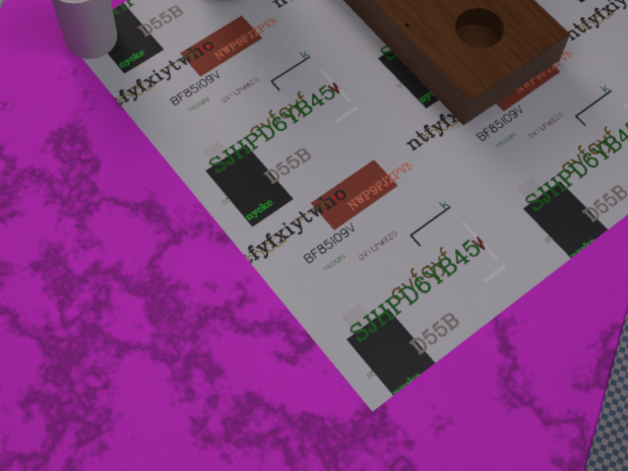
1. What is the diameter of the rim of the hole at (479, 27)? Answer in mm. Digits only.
44
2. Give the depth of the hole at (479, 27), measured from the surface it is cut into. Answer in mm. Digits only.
25
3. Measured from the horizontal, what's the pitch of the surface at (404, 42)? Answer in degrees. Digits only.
89
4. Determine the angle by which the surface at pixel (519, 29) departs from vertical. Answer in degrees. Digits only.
90
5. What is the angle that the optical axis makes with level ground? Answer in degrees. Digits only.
65
